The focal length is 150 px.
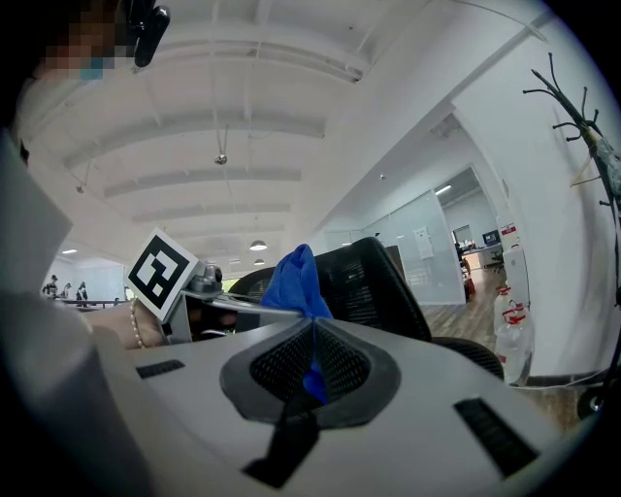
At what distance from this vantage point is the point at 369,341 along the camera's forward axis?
0.068m

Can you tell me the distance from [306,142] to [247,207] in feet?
8.531

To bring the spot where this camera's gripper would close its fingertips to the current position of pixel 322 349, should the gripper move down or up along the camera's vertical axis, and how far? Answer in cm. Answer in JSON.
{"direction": "down", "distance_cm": 1.9}

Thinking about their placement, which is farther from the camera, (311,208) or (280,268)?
(311,208)

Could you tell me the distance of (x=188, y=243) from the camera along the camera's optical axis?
4824mm

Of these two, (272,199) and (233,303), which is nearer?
(233,303)

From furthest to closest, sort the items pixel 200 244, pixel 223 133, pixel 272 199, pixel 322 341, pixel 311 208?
pixel 200 244
pixel 272 199
pixel 311 208
pixel 223 133
pixel 322 341

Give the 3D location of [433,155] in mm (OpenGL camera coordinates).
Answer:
(2355, 1843, -2159)

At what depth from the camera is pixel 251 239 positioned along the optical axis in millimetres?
5738

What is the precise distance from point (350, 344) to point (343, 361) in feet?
0.042

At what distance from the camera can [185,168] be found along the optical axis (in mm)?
2427

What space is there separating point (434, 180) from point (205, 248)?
7.843m

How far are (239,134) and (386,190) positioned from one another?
342.8cm

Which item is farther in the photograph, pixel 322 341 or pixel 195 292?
pixel 195 292

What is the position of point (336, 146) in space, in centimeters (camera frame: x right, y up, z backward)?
(35.1, 167.1, -210.5)

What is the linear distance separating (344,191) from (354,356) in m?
2.220

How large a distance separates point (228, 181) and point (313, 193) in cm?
207.0

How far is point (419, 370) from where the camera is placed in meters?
0.045

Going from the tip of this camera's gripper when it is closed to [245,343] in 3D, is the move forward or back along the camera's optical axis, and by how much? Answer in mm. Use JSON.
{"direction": "back", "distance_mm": 41}

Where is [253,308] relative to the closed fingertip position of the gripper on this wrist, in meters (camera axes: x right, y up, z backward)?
(-0.056, -0.009, -0.034)

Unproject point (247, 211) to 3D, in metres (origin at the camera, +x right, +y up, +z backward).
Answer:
(-2.103, 1.177, -4.327)

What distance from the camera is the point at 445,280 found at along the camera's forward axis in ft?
7.616

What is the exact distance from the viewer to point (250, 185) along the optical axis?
344.3 cm

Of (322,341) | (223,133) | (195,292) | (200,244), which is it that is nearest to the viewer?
(322,341)

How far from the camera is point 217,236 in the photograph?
200.20 inches

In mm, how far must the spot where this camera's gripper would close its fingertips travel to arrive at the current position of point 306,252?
104

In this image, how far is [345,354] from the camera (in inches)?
2.82
